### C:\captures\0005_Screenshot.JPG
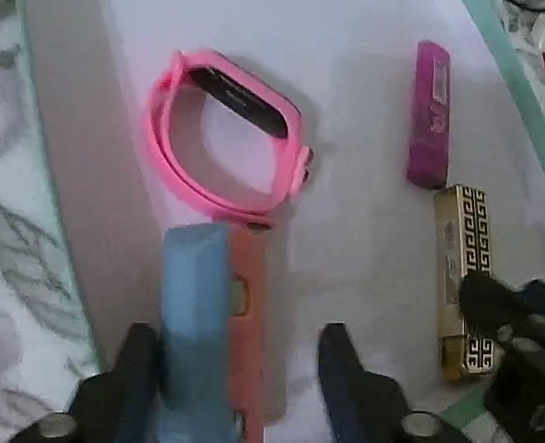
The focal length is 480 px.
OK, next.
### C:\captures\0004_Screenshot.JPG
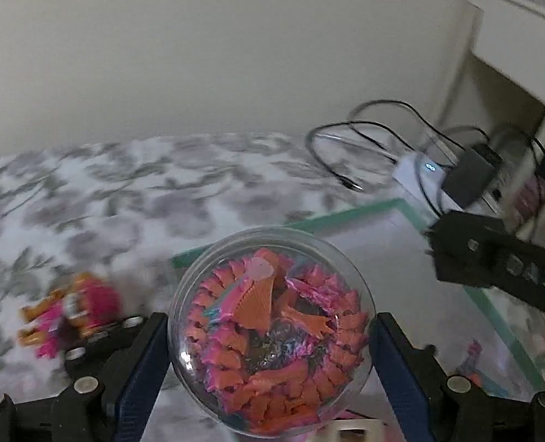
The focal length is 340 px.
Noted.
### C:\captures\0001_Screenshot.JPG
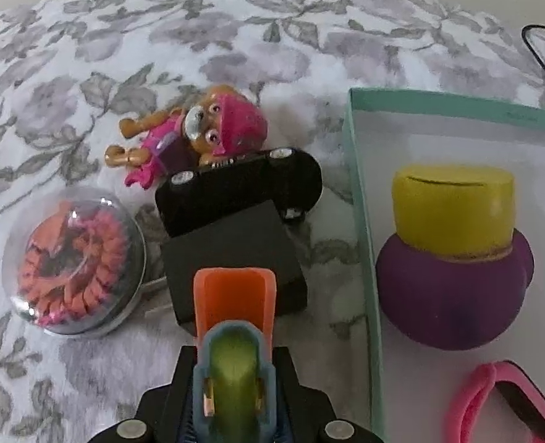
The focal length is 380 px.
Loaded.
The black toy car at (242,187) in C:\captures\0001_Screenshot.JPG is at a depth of 161 millimeters.
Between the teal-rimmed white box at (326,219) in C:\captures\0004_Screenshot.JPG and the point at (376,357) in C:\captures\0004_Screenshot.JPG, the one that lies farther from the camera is the teal-rimmed white box at (326,219) in C:\captures\0004_Screenshot.JPG.
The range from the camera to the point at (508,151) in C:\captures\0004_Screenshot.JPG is 598 millimeters.
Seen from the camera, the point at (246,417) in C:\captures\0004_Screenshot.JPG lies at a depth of 90 millimeters.
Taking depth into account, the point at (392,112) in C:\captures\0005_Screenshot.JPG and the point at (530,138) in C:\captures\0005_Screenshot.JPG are 86 millimeters apart.
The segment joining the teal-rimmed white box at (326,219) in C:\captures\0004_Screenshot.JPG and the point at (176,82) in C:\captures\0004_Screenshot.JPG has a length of 256 millimeters.
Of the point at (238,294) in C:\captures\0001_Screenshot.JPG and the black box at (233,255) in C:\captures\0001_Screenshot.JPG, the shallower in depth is the point at (238,294) in C:\captures\0001_Screenshot.JPG.
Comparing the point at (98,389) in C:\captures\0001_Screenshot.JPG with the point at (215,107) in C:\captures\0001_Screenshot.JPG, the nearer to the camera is the point at (98,389) in C:\captures\0001_Screenshot.JPG.
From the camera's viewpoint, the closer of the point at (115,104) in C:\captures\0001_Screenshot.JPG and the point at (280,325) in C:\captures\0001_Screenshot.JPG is the point at (280,325) in C:\captures\0001_Screenshot.JPG.
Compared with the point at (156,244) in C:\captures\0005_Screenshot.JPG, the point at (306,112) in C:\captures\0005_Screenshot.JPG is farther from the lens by 37 millimeters.
